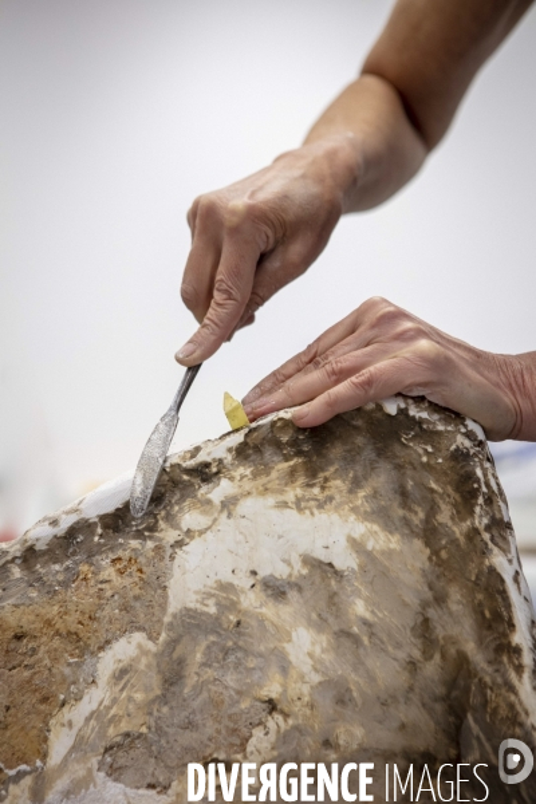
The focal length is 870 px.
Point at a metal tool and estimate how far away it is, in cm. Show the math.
Location: (157, 449)
Endpoints: (131, 513), (192, 366)
Size in the image = sqrt((192 - 131)**2 + (513 - 366)**2) = 159 px
Real size ~ 8.5 cm
Distance = focal length * real size / size in the image = 870 * 8.5 / 159 = 46.5 cm
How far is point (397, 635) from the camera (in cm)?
42.6
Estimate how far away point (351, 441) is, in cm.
45.7
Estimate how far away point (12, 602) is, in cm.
44.3
